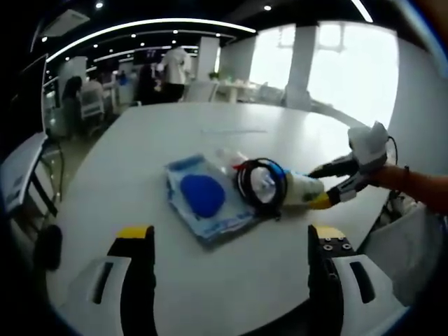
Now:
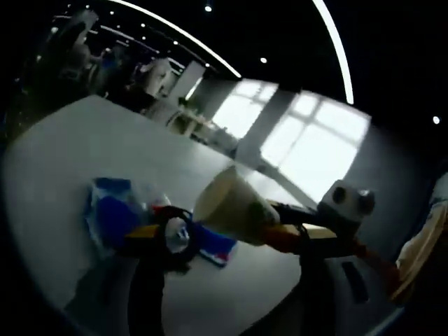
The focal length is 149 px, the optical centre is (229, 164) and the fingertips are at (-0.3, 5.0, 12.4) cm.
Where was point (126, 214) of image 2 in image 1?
[210, 183]
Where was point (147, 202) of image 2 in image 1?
[225, 165]
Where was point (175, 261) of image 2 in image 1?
[266, 211]
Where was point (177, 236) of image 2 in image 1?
[263, 186]
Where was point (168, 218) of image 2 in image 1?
[250, 171]
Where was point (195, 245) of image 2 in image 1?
[281, 189]
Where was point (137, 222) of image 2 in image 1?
[223, 186]
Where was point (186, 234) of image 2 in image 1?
[271, 180]
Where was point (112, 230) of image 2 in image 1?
[201, 202]
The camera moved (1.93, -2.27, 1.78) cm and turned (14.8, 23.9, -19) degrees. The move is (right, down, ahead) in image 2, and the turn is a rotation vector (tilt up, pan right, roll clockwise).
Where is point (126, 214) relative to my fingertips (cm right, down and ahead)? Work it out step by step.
Same point in image 1: (210, 183)
Lens distortion: too large to triangulate
Depth: about 21.7 cm
Right of the camera: about -19.3 cm
Down from the camera: about 9.4 cm
From the fingertips = (right, down, depth) - fingertips = (-19.3, 9.4, 21.7) - (-0.3, 5.0, 12.4) = (-19.0, 4.4, 9.3) cm
Would the fingertips close on that exact spot? no
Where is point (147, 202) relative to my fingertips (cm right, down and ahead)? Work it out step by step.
Same point in image 1: (225, 165)
Lens distortion: too large to triangulate
Depth: about 28.8 cm
Right of the camera: about -18.4 cm
Down from the camera: about 8.5 cm
From the fingertips = (right, down, depth) - fingertips = (-18.4, 8.5, 28.8) - (-0.3, 5.0, 12.4) = (-18.1, 3.5, 16.4) cm
Would the fingertips close on that exact spot? no
